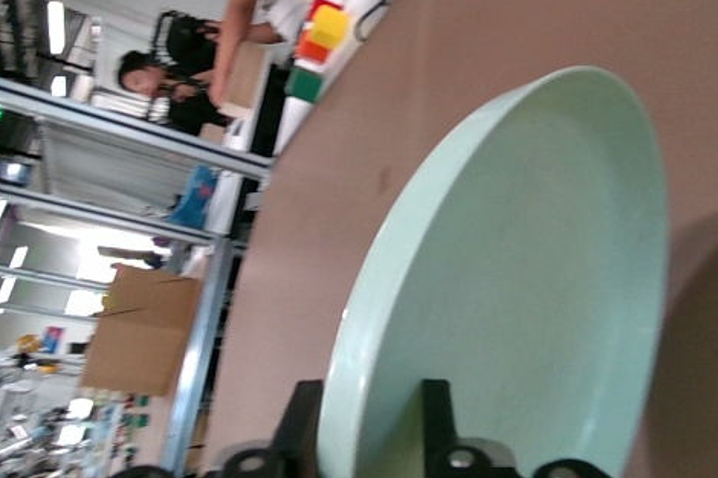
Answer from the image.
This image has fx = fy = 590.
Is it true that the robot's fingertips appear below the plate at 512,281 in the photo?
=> yes
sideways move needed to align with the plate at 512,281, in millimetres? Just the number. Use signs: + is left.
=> -43
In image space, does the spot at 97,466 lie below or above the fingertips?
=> below
